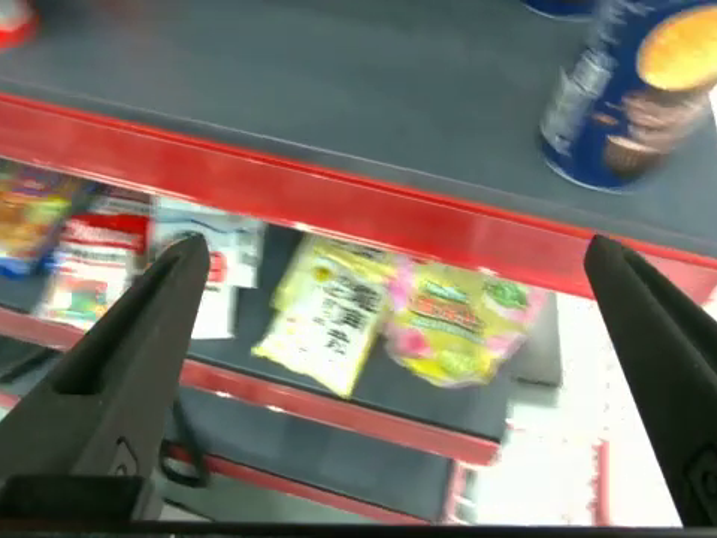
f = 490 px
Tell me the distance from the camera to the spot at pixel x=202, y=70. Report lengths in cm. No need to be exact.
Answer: 31
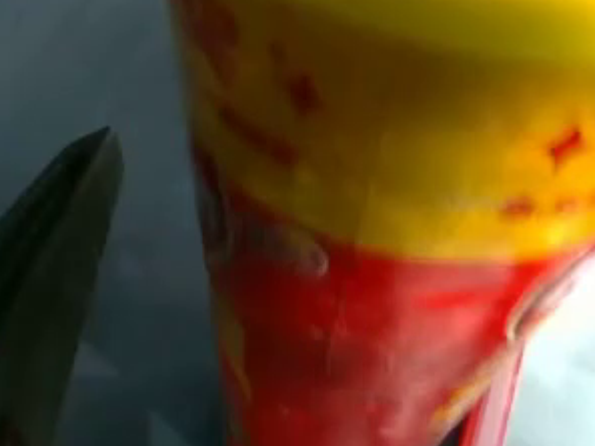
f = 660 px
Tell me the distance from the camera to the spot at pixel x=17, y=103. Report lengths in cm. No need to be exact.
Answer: 31
